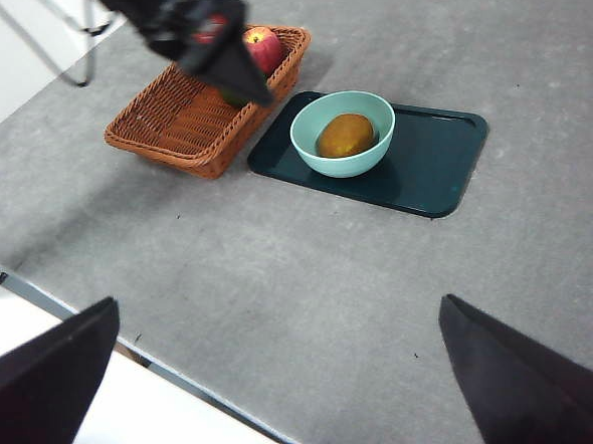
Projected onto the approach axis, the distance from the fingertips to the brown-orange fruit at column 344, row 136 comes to 407 mm.
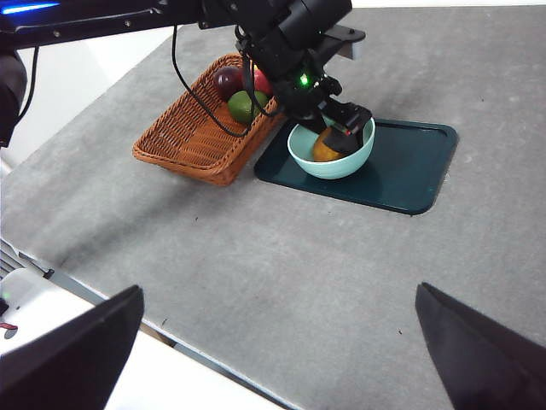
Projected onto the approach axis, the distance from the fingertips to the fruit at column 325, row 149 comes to 409 mm.
